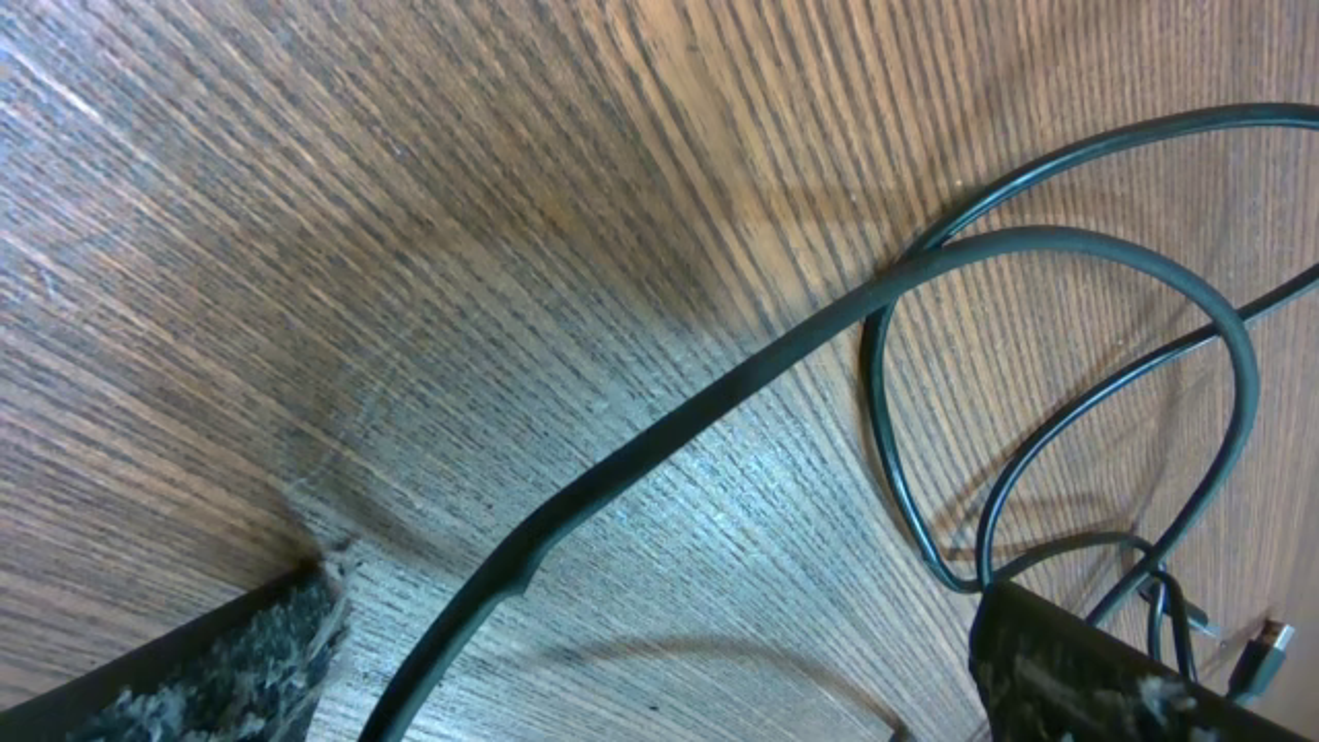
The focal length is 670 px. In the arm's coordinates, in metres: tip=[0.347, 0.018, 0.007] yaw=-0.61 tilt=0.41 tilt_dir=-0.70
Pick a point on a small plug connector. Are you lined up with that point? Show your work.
Small plug connector: at (1258, 668)
Where the gripper would land: (604, 517)
Error right in the picture ≈ 0.326 m
Error up in the picture ≈ -0.201 m
Picture right, in the arm's axes = (cos(yaw), sin(yaw)) = (cos(-0.61), sin(-0.61)) = (0.820, -0.573)
Picture up, in the arm's axes = (-sin(yaw), cos(yaw)) = (0.573, 0.820)
Move = error right × picture right + error up × picture up = 0.326 × (0.820, -0.573) + (-0.201) × (0.573, 0.820) = (0.152, -0.352) m
Target = tip + move = (0.347, 0.018) + (0.152, -0.352) = (0.499, -0.334) m
Distance to move = √(0.152² + (-0.352)²) = 0.383 m
Lined up (within 0.02 m)? 0.383 ≥ 0.02, so no
